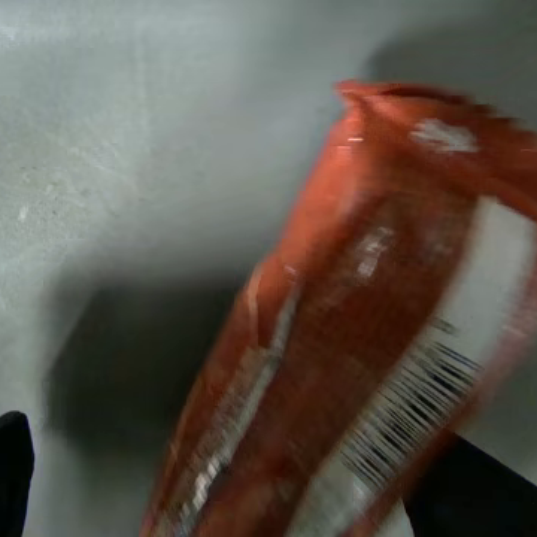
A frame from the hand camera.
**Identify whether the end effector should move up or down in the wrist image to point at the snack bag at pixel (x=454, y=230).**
Up

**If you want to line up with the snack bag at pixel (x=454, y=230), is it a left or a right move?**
Right

